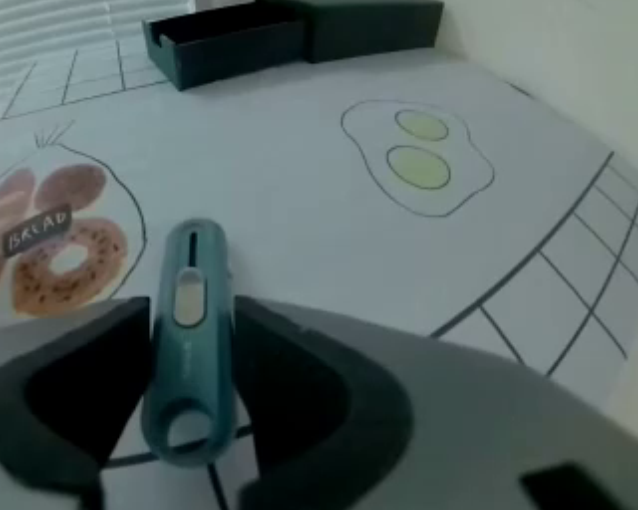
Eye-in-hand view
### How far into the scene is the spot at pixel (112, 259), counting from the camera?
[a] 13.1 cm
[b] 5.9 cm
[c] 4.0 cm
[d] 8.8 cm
a

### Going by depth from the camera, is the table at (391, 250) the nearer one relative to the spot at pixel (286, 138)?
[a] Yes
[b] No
a

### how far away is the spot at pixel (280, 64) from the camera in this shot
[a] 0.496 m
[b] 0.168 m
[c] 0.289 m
c

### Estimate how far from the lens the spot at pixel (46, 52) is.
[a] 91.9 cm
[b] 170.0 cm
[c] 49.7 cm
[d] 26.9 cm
d

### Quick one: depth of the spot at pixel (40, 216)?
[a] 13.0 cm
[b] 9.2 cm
a

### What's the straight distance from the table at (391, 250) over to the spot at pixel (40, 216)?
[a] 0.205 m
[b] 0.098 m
a

